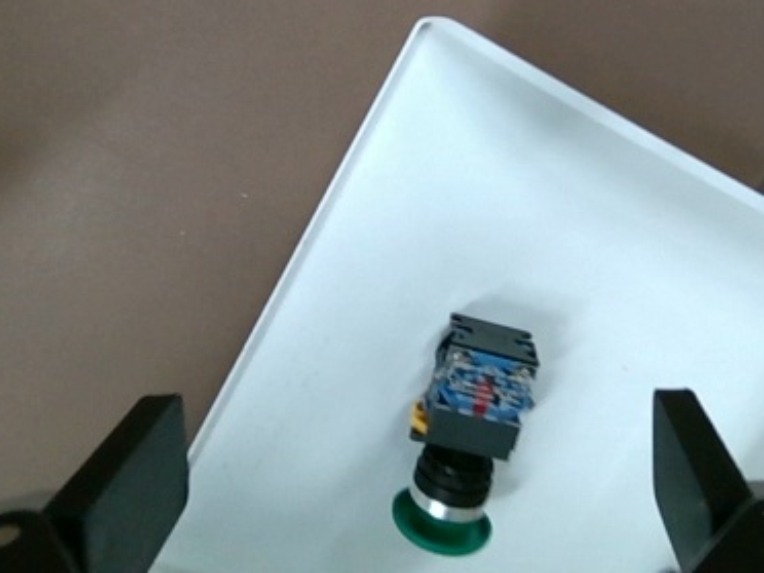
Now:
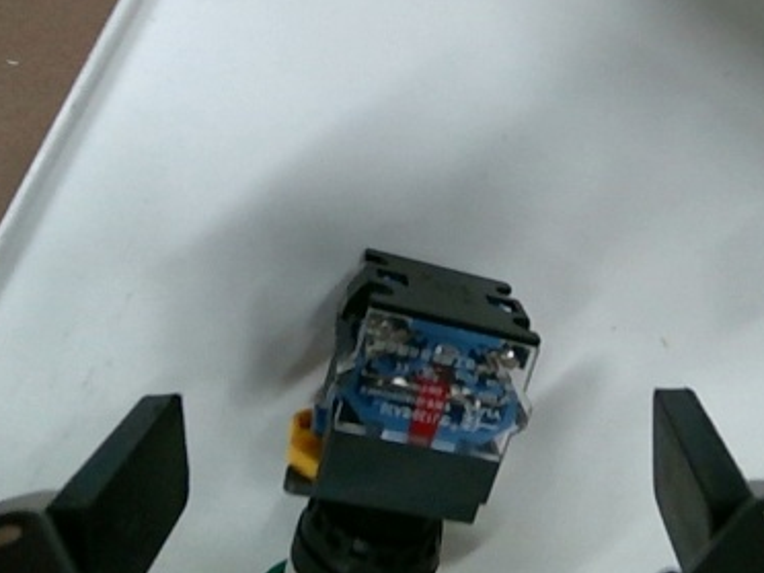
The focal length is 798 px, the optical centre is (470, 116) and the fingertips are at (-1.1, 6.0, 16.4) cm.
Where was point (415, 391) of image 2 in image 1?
[475, 388]
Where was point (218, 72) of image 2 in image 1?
[374, 222]
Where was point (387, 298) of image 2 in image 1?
[460, 340]
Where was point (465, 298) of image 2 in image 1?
[503, 341]
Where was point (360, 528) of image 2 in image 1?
[449, 461]
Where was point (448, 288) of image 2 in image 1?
[494, 335]
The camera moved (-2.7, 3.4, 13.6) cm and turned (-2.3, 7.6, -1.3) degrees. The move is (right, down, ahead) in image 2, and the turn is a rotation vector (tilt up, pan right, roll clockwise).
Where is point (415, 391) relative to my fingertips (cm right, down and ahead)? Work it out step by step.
In image 1: (475, 388)
Lens distortion: small
Without the rotation = (475, 388) rotated by (2.3, -7.6, 1.3) degrees = (363, 354)
Parallax in x = 363 − 415 = -52 px
Pixels from centre = 363 − 470 = -107 px
Depth = (focal length × move right − pixels from centre × move ahead) ÷ parallax = (798 × (-2.7) − (-107) × 13.6) ÷ (-52) = (-2154.6 − (-1455.2)) ÷ (-52) = -699.4 ÷ (-52) = 13.4 cm
Right of the camera = (x − centre x) × depth ÷ focal length = (415 − 470) × 13.4 ÷ 798 = -0.9 cm
Down from the camera = (y − centre y) × depth ÷ focal length = (391 − 116) × 13.4 ÷ 798 = 4.6 cm
From the fingertips = (right, down, depth) − fingertips = (-0.9, 4.6, 13.4) − (-1.1, 6.0, 16.4) = (0.2, -1.4, -3.0) cm
Would the fingertips close on that exact spot? maybe
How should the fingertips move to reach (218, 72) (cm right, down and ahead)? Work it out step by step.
In image 1: (374, 222)
Lens distortion: small
Without the rotation = (374, 222) rotated by (2.3, -7.6, 1.3) degrees = (263, 188)
Parallax in y = 188 − 72 = 116 px
Pixels from centre = 188 − 116 = 72 px
Depth = (focal length × move down − pixels from centre × move ahead) ÷ parallax = (798 × 3.4 − 72 × 13.6) ÷ 116 = (2713.2 − 979.2) ÷ 116 = 1734 ÷ 116 = 14.9 cm
Right of the camera = (x − centre x) × depth ÷ focal length = (218 − 470) × 14.9 ÷ 798 = -4.7 cm
Down from the camera = (y − centre y) × depth ÷ focal length = (72 − 116) × 14.9 ÷ 798 = -0.8 cm
From the fingertips = (right, down, depth) − fingertips = (-4.7, -0.8, 14.9) − (-1.1, 6.0, 16.4) = (-3.6, -6.8, -1.5) cm
Would the fingertips close on that exact spot? no
